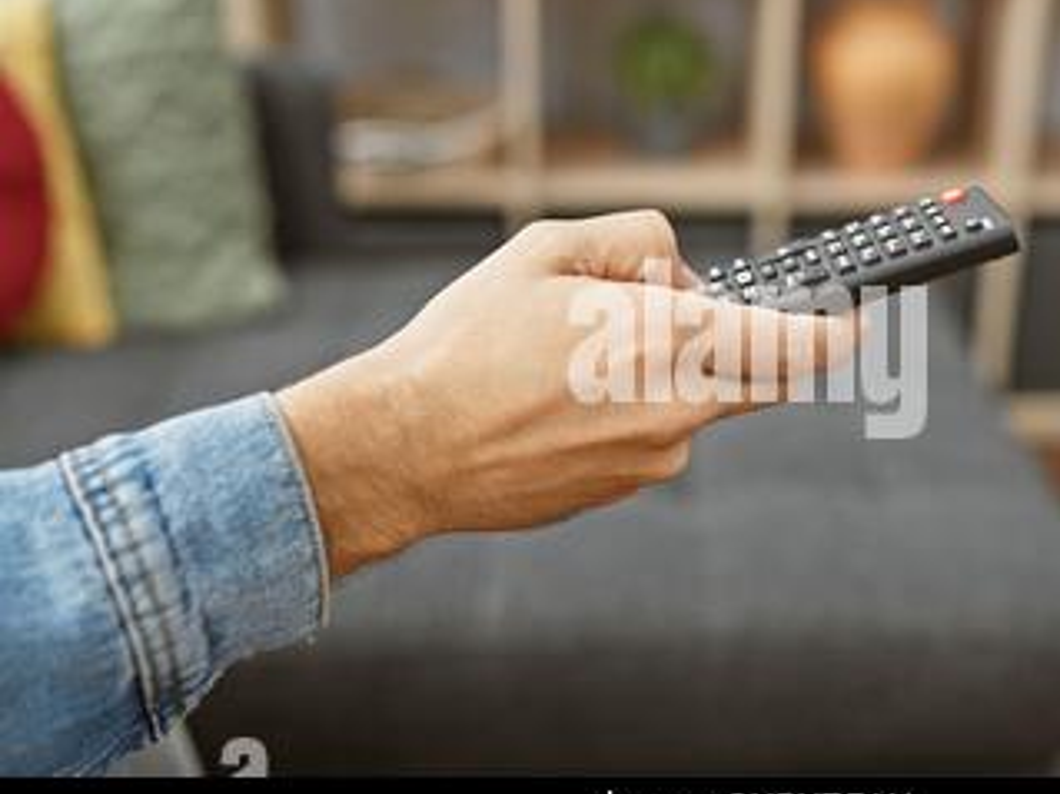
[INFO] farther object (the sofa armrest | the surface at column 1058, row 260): The surface at column 1058, row 260.
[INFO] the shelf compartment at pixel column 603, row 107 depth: 3.34m.
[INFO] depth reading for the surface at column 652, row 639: 2.00m.
